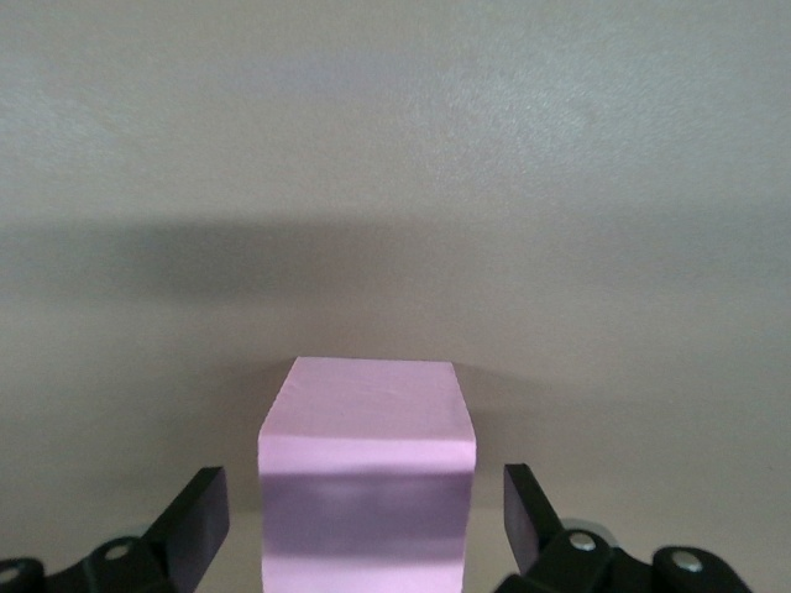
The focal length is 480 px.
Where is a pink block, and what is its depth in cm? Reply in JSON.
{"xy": [366, 441], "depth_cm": 13.1}
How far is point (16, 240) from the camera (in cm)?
17.6
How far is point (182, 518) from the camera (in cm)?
11.8
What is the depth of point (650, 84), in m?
0.163
